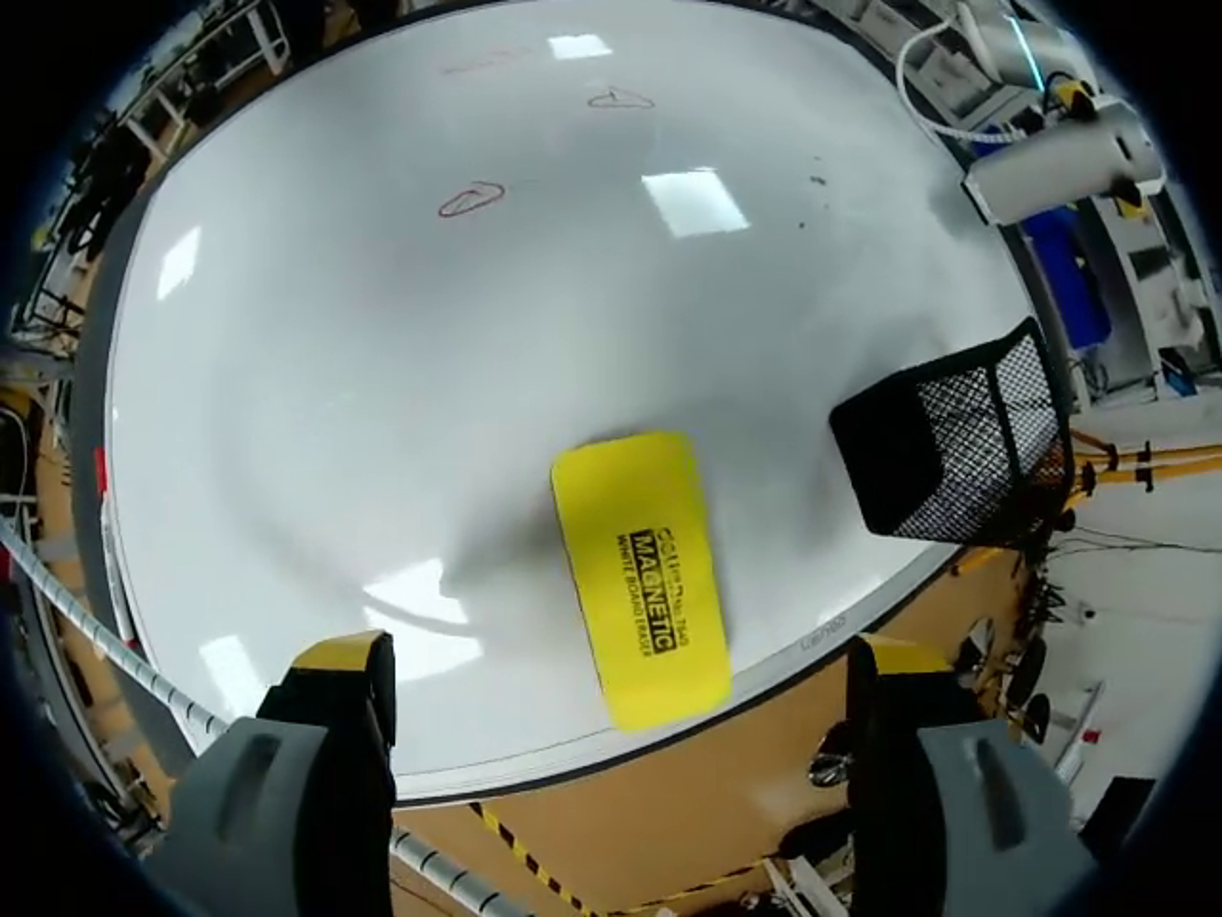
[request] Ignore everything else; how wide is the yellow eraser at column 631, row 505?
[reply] 4.8 cm.
